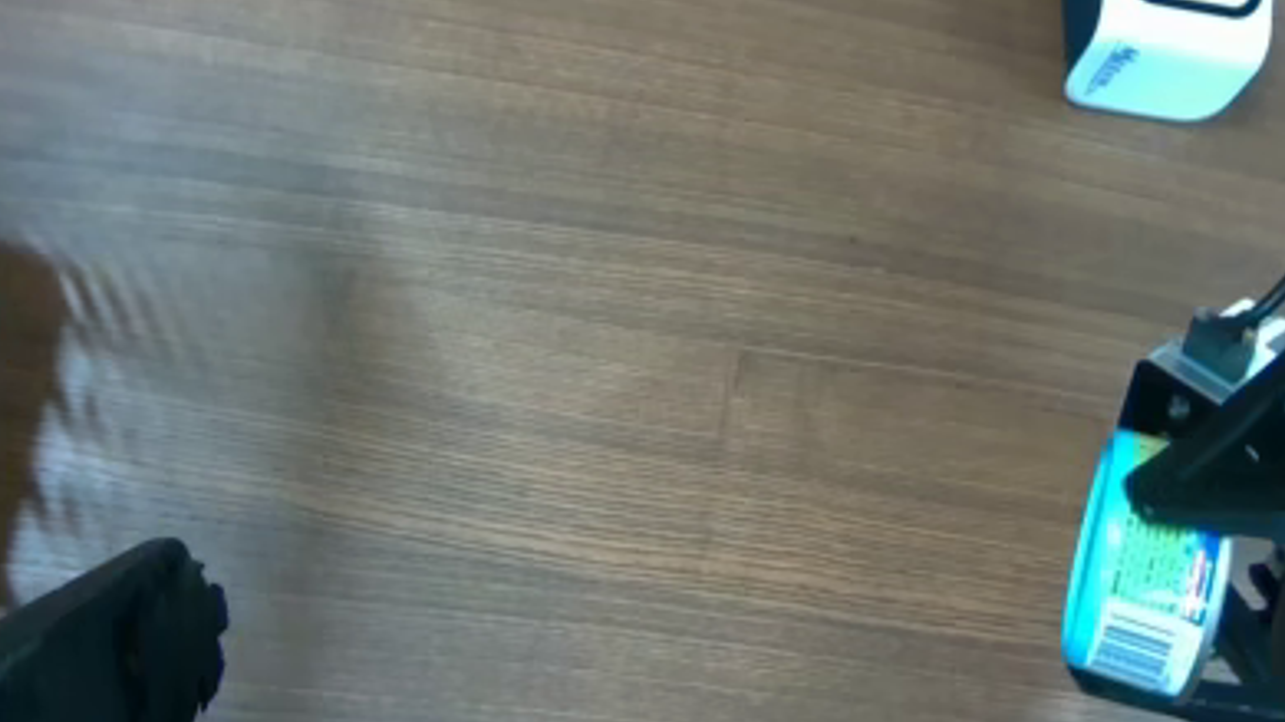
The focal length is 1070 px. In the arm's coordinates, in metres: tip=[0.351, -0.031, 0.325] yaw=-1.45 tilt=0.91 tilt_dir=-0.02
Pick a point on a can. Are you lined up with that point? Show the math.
Can: at (1151, 578)
Going straight down, the gripper lands at: (572, 684)
Error right in the picture: about 0.146 m
Error up in the picture: about 0.026 m
Picture right, in the arm's axes = (cos(yaw), sin(yaw)) = (cos(-1.45), sin(-1.45)) = (0.121, -0.993)
Picture up, in the arm's axes = (-sin(yaw), cos(yaw)) = (0.993, 0.121)
Move = error right * picture right + error up * picture up = 0.146 * (0.121, -0.993) + 0.026 * (0.993, 0.121) = (0.043, -0.142) m
Goal = tip + move = (0.351, -0.031) + (0.043, -0.142) = (0.394, -0.173) m
Distance to move = sqrt(0.043^2 + (-0.142)^2) = 0.148 m
Lined up (within 0.02 m)? 0.148 >= 0.02, so no
